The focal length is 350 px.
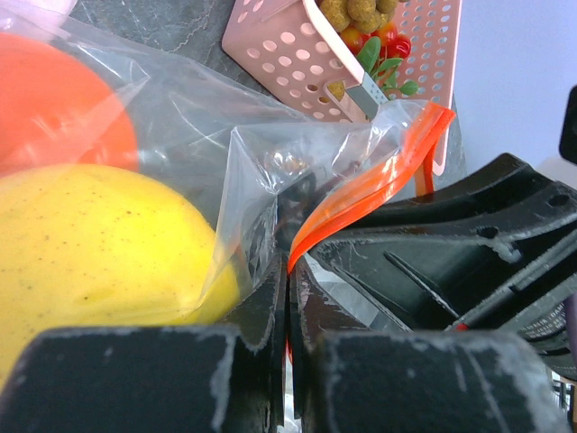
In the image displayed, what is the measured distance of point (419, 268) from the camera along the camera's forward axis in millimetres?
171

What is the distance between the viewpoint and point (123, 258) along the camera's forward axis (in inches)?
4.35

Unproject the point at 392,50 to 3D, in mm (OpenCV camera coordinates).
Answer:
(100, -168, 354)

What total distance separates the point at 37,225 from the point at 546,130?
0.703 meters

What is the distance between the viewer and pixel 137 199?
0.401ft

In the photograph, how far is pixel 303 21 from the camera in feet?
0.619

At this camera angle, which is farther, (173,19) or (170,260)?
(173,19)

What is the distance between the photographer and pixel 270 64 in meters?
0.234

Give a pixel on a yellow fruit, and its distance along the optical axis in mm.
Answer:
[100,244], 109 mm

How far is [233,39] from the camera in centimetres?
22.5

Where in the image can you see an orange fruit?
(63, 100)

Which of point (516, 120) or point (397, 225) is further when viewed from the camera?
point (516, 120)

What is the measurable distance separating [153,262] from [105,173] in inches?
1.47

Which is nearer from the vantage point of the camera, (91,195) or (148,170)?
(91,195)

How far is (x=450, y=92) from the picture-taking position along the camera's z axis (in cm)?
33.7

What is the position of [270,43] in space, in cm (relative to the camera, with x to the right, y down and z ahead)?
(-1.5, -10.6, 21.5)

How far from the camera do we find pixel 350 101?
9.63 inches

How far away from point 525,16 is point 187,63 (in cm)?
56.1

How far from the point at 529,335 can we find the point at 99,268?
20.9 cm
